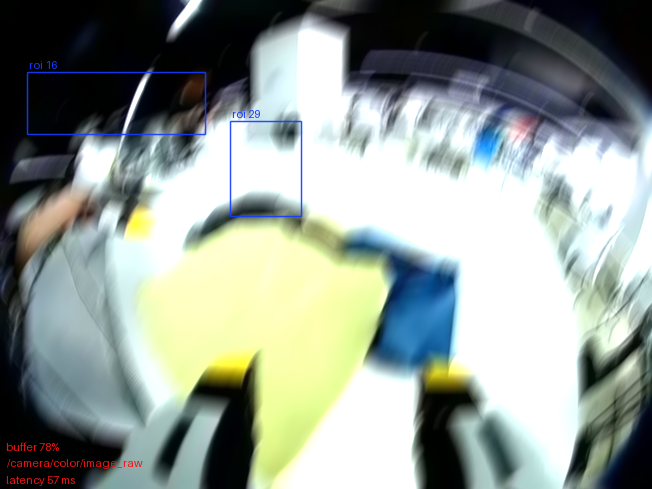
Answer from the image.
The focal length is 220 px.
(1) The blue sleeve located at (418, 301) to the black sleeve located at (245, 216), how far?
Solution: 385 mm
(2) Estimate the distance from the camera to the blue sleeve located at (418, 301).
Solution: 262 mm
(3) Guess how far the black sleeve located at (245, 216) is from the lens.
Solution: 437 mm
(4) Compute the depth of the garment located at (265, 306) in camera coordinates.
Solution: 265 mm
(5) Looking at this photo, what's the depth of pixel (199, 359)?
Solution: 196 mm
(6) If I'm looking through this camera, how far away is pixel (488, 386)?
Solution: 171 mm
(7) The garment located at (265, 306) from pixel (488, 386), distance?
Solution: 299 mm
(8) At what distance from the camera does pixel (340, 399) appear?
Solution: 178 mm
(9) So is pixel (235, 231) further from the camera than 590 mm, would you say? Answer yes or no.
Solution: no
